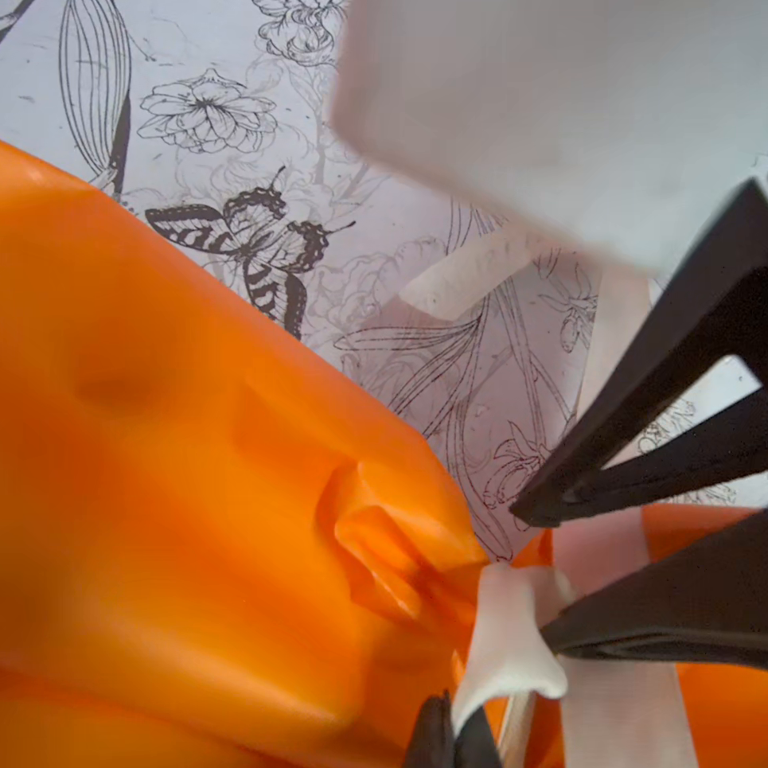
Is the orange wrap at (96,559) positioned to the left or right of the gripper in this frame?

Left, as far as I can tell.

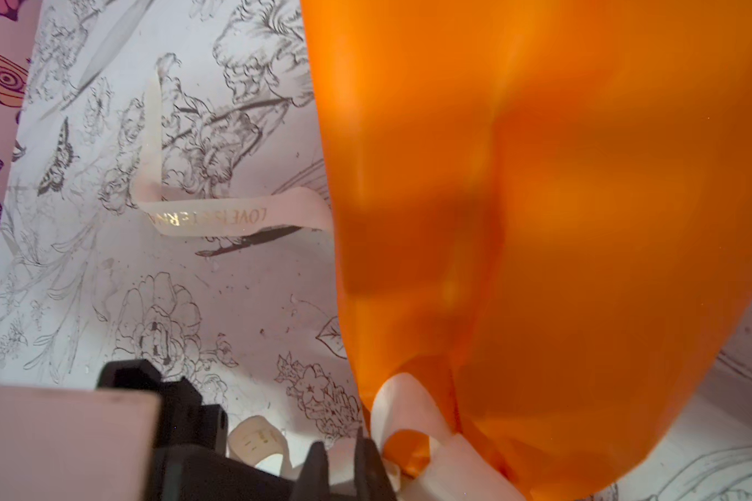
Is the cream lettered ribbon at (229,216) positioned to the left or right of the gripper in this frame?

Left, as far as I can tell.

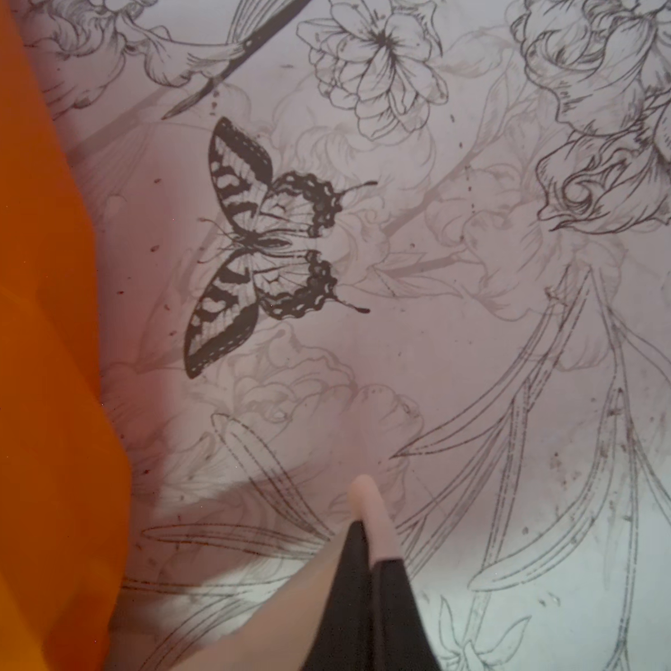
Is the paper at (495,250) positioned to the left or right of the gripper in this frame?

Right, as far as I can tell.

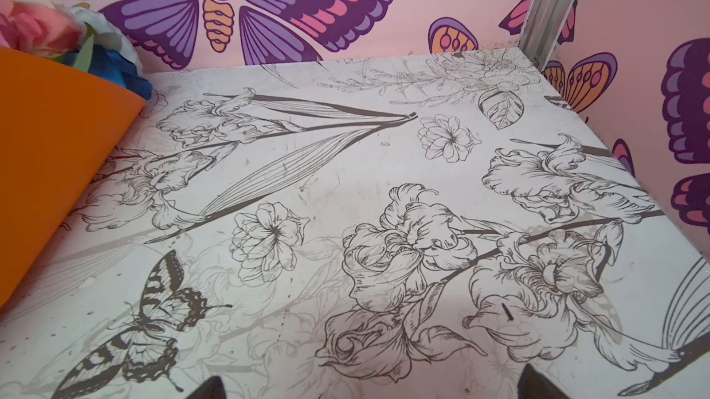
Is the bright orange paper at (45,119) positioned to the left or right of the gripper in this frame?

Left, as far as I can tell.

